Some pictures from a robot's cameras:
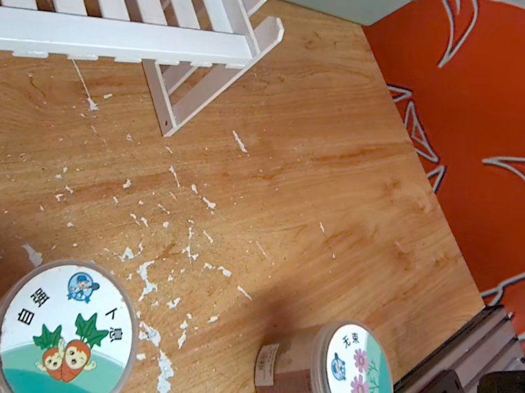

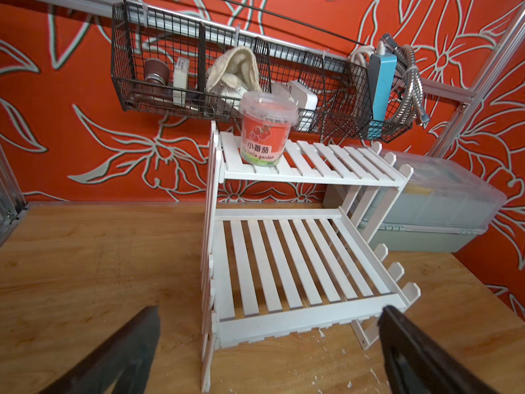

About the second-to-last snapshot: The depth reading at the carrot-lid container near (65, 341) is 25.4 cm.
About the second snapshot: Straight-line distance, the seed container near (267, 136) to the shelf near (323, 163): 10.9 cm.
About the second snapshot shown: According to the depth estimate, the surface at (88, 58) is 41.4 cm from the camera.
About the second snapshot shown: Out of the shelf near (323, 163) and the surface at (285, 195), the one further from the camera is the surface at (285, 195).
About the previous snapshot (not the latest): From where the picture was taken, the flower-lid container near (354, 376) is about 39.7 cm away.
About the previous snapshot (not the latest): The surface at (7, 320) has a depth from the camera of 23.6 cm.
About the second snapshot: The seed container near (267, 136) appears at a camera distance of 24.9 cm.
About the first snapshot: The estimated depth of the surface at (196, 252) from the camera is 43.6 cm.
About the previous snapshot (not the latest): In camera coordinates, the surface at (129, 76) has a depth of 44.6 cm.
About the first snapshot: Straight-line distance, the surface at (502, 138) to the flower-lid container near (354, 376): 51.2 cm.
